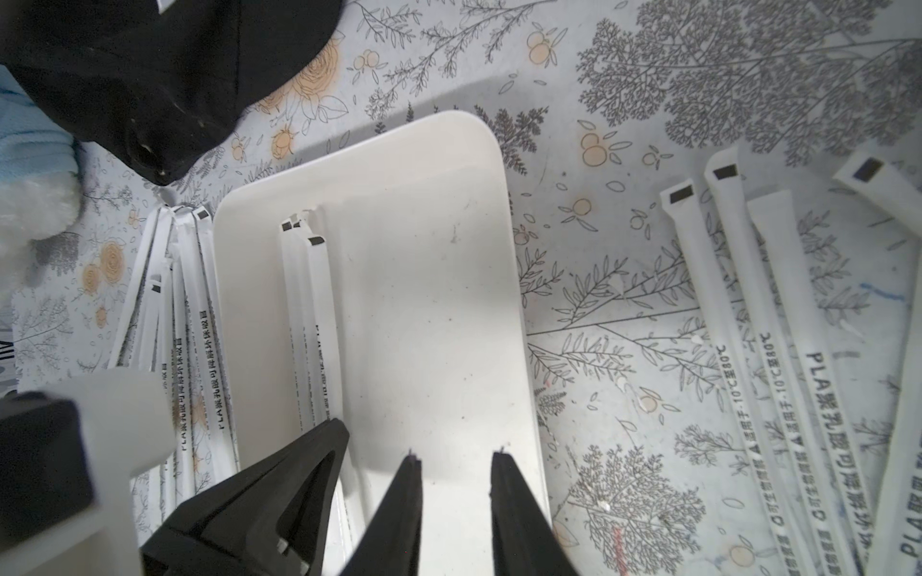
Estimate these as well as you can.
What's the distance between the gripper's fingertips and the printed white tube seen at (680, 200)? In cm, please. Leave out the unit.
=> 14.8
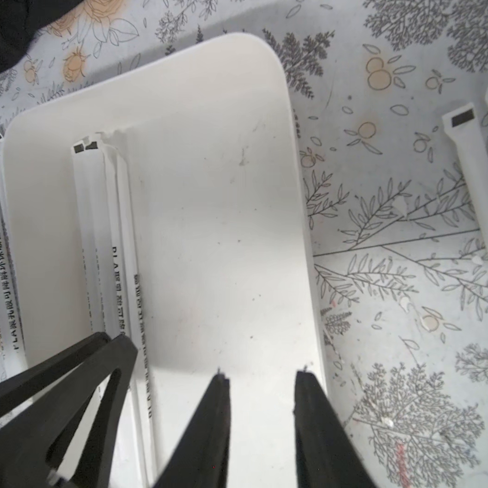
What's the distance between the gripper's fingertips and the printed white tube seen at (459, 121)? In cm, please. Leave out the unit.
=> 14.2
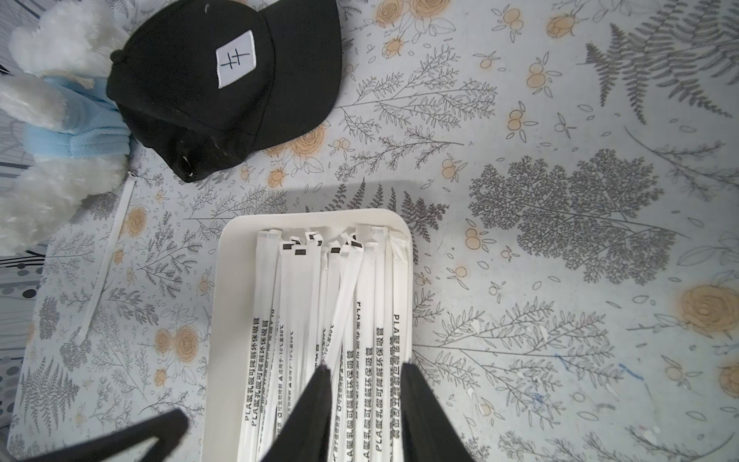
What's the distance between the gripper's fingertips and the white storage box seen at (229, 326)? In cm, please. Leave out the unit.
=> 21.2
